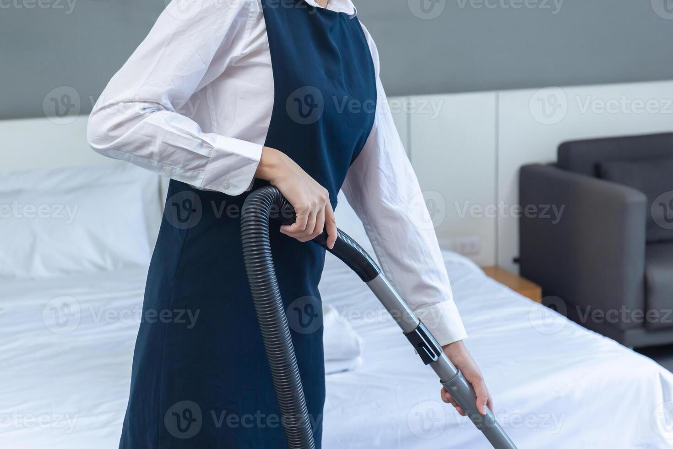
### Taking the shirt cuff at pixel (231, 166) as the closer one, how much farther is the sofa armrest at pixel (585, 244)?
roughly 7.0 feet

### Kindly provide the distance between the sofa armrest at pixel (585, 244) and the black hose handle at pixel (340, 246).
roughly 7.3 feet

### How far into the scene is the spot at (193, 240), counting from the camera?
roughly 6.1 feet

### In terms of distance from the camera, does the black hose handle at pixel (340, 246) exceed the wooden side table?
no

### What's the camera's distance to the spot at (90, 377)?
roughly 8.8 feet

### Range to the spot at (374, 144)?
roughly 6.8 feet

### Say the depth of the spot at (40, 39).
roughly 12.9 feet

